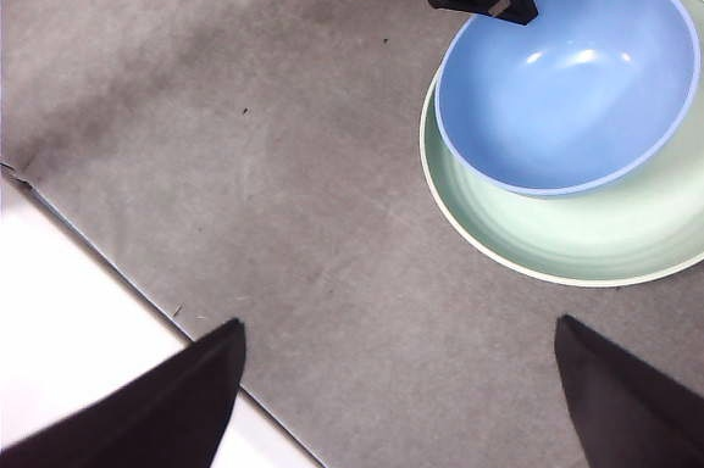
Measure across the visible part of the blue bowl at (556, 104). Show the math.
Physical span ≈ 13.8 cm
Opposite edges: (459, 156), (681, 6)
Span in pixels = √((681 − 459)² + (156 − 6)²) = 268 px
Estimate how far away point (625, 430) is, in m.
0.09
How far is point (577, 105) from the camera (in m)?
0.34
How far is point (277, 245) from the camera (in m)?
0.38
